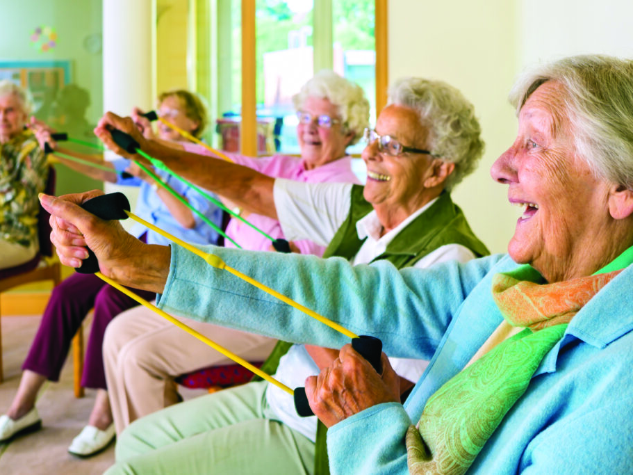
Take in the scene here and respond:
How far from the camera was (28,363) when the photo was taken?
111 inches

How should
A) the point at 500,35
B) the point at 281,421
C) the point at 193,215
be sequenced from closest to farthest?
the point at 281,421
the point at 193,215
the point at 500,35

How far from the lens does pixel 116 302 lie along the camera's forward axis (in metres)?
2.71

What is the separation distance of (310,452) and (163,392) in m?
0.83

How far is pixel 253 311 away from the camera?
1221mm

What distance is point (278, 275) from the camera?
124 centimetres

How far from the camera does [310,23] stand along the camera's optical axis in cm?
420

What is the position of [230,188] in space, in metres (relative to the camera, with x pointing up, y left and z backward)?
(0.16, 0.28, -2.20)

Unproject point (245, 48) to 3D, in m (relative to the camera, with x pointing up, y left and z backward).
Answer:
(1.15, 0.43, -4.16)

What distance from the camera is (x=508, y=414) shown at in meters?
0.89

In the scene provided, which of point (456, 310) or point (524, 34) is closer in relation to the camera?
point (456, 310)

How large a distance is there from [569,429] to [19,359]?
11.4ft

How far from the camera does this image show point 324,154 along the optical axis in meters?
2.71

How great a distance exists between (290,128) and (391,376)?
11.0 ft

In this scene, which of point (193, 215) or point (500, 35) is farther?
point (500, 35)

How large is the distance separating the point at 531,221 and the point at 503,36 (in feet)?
9.43

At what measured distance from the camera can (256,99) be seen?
4217 mm

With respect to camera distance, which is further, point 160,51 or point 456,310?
point 160,51

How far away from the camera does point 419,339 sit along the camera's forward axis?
131 centimetres

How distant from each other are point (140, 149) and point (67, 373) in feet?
6.41

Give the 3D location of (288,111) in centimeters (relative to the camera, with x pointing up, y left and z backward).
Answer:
(78, 18, -427)

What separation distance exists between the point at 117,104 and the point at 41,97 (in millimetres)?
731

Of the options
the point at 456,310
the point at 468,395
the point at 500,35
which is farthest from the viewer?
the point at 500,35
